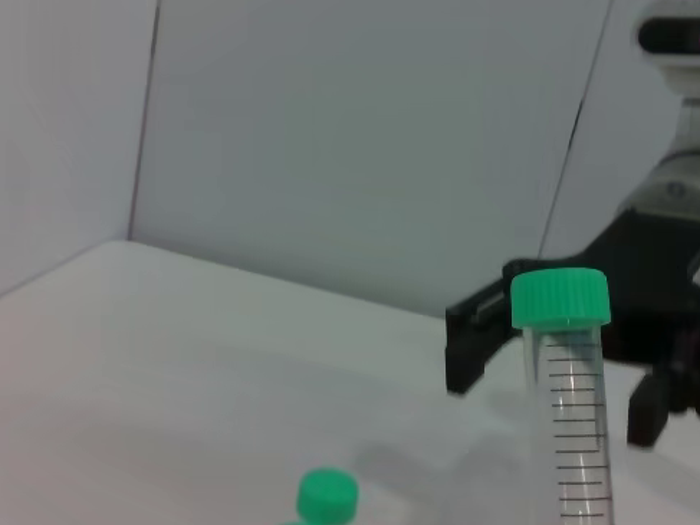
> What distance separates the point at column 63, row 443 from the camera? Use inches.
20.0 inches
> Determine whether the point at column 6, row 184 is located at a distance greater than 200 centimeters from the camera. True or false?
false
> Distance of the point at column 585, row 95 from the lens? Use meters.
0.759 meters
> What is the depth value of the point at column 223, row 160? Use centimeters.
82.4 centimeters
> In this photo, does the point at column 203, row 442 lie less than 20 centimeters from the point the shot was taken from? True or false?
false
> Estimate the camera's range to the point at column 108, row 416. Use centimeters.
54.3 centimeters
